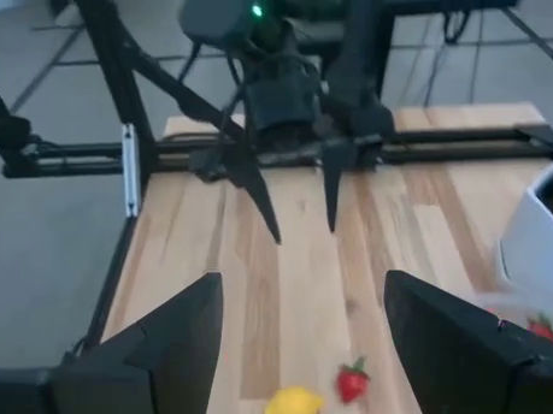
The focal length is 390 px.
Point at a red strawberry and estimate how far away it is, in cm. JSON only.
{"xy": [353, 378], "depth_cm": 43.0}
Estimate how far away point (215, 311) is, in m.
0.093
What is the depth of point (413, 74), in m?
2.449
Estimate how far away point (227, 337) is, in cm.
50.1
